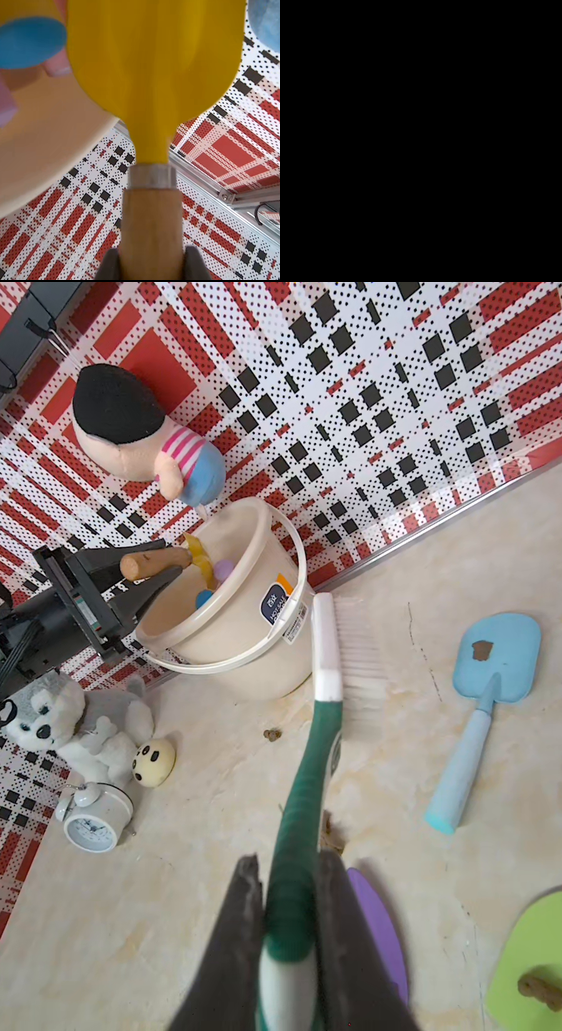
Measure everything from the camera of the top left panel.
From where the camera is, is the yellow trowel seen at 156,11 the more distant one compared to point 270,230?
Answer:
Nope.
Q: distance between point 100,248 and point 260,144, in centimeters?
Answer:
~43.8 centimeters.
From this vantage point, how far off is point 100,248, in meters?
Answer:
~0.638 meters.
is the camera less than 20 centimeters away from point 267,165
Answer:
Nope.
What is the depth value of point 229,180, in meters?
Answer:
~0.602 meters.
